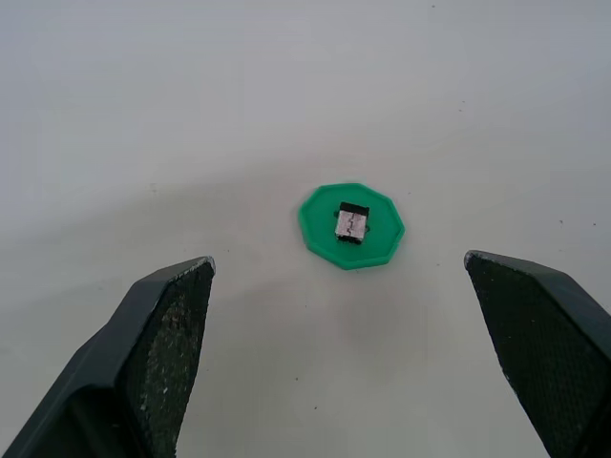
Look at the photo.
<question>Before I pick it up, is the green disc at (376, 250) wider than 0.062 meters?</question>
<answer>no</answer>
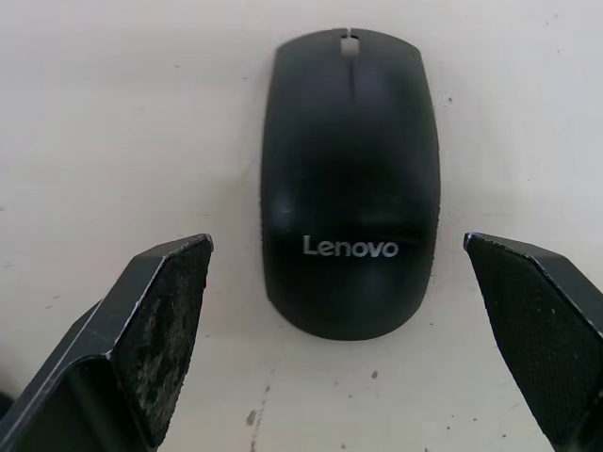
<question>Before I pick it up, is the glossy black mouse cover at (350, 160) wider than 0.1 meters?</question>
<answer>no</answer>
